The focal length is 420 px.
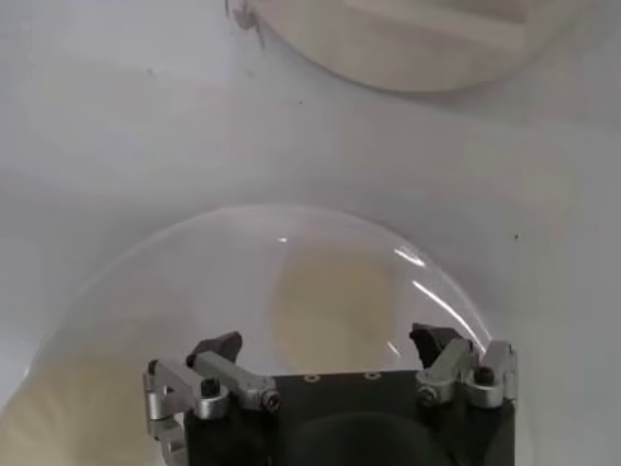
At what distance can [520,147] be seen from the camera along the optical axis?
33.4cm

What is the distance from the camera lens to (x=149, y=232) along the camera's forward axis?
11.11 inches

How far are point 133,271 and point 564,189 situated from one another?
32.8cm

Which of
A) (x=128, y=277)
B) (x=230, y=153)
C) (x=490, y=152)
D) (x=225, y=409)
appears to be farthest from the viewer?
(x=490, y=152)

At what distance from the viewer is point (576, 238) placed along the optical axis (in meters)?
0.328

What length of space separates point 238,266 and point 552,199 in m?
0.249

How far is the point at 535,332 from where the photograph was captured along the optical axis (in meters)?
0.309

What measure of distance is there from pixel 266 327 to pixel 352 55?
0.205 metres

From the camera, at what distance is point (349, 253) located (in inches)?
11.12

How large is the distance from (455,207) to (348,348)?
13.3 centimetres

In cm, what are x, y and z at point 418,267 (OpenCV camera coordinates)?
(7.4, 2.4, 28.8)

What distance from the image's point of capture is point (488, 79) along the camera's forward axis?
1.071 ft

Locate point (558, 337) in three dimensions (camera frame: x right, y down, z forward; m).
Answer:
(0.185, 0.078, 0.311)

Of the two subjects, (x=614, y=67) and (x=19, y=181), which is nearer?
(x=19, y=181)

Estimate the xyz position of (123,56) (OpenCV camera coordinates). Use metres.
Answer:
(-0.135, -0.127, 0.300)

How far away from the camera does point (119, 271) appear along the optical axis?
0.264 m

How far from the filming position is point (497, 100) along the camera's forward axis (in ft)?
1.105

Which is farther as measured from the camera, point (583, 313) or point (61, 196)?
point (583, 313)

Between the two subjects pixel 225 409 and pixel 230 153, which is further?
pixel 230 153

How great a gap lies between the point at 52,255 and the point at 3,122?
100mm

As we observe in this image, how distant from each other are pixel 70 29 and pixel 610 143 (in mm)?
428

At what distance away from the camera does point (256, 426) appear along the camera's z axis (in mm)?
138

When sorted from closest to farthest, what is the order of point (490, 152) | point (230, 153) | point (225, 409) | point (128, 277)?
point (225, 409), point (128, 277), point (230, 153), point (490, 152)
